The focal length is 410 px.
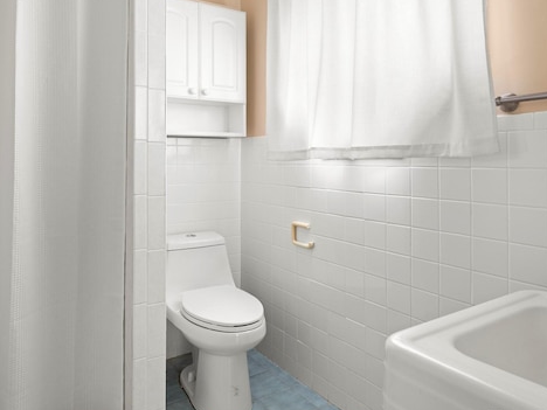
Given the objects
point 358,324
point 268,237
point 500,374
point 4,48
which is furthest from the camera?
point 268,237

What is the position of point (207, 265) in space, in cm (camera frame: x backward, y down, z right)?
(-224, 33, -36)

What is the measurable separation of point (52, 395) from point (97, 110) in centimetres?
107

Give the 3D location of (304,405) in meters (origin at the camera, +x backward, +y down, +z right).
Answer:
(-1.96, 0.93, 0.14)

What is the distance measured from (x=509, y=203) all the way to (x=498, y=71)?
41cm

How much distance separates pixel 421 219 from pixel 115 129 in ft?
3.86

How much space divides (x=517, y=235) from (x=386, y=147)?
0.50 metres

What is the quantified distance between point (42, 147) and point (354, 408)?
5.44ft

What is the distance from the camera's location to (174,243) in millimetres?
2131

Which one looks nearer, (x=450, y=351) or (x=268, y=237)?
(x=450, y=351)

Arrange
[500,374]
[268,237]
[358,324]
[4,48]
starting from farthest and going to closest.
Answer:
[268,237] > [358,324] > [4,48] > [500,374]

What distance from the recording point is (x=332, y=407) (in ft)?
6.42

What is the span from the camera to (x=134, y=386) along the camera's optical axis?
60.5 inches

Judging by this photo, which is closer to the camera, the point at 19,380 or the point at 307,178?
the point at 19,380

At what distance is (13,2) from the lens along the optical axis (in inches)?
50.6

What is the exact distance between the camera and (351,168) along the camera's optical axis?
182 centimetres

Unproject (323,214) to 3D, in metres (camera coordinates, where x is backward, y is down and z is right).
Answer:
(-1.97, 0.04, 0.23)

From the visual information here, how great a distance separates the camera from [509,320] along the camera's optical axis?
38.5 inches

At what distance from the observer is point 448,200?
1.47m

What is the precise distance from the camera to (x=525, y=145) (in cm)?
127

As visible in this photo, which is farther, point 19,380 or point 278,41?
point 278,41

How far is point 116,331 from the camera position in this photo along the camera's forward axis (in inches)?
61.8

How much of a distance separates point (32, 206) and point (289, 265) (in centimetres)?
128
